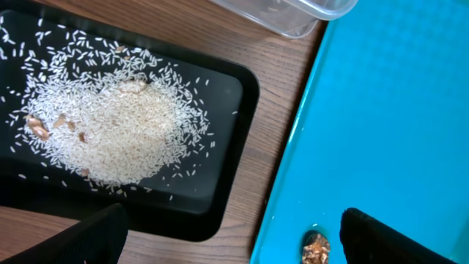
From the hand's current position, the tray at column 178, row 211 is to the left.
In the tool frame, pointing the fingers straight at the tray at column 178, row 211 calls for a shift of 7 centimeters left and 13 centimeters down.
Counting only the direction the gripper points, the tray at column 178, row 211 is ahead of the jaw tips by 14 centimeters.
